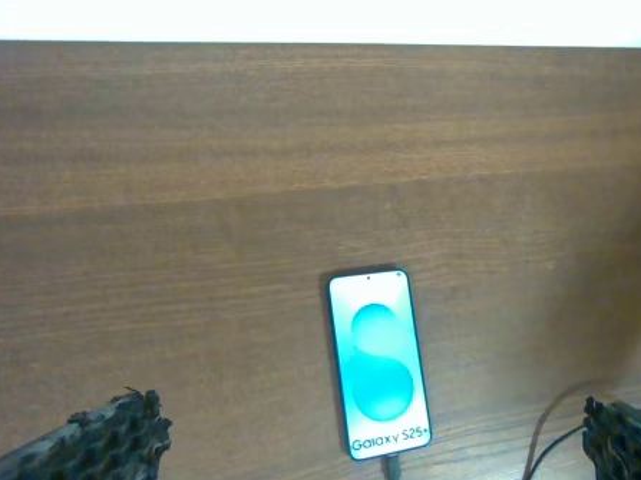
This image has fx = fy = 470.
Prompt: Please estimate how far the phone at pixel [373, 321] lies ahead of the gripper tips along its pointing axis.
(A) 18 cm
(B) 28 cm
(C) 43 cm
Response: B

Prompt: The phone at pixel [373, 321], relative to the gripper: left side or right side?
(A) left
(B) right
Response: A

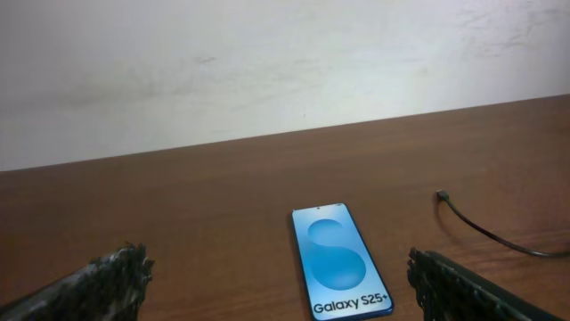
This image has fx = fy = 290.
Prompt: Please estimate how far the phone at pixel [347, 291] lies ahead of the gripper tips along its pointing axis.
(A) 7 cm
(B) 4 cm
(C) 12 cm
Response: C

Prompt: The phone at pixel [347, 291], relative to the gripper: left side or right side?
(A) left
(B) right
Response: B

